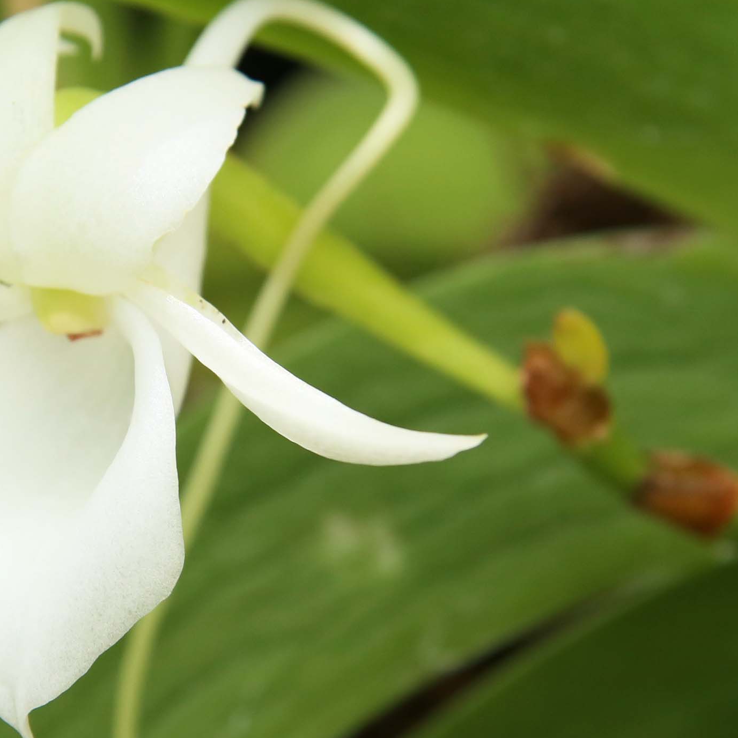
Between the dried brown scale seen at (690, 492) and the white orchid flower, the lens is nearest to the white orchid flower.
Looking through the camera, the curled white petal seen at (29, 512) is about 11 cm away.
